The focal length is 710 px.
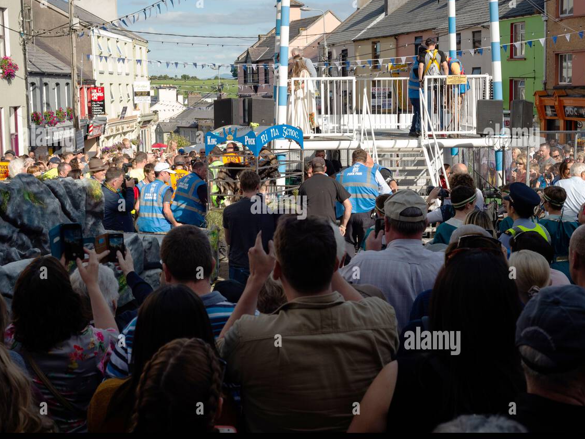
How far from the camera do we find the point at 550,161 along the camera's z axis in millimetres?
14213

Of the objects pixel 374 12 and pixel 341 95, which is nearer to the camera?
pixel 341 95

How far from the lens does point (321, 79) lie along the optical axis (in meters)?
13.4

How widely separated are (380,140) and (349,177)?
4.48m

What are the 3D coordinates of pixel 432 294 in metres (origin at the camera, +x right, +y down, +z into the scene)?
(0.51, 0.28, 2.62)

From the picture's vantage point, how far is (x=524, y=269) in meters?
3.75

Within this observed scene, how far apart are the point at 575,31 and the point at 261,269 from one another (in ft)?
98.7

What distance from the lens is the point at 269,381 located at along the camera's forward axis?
102 inches

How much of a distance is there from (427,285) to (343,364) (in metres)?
1.61

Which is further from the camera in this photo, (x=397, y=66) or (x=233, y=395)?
(x=397, y=66)

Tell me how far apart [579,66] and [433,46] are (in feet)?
62.7

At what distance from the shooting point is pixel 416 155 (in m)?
15.4

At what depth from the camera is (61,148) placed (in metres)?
32.8

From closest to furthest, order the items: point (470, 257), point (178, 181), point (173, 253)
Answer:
1. point (470, 257)
2. point (173, 253)
3. point (178, 181)

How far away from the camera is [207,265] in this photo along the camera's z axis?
334 cm

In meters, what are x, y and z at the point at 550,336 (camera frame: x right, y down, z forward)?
(0.77, 0.35, 2.14)

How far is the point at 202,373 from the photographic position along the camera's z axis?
2036 mm

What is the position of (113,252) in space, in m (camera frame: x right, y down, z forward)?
(-0.97, 0.18, 3.85)

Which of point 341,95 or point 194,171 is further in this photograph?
point 341,95

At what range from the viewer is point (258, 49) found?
67.1m

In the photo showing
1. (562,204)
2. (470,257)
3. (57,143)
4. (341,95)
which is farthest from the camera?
(57,143)

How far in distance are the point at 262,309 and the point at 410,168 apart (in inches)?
416

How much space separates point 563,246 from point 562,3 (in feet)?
91.2
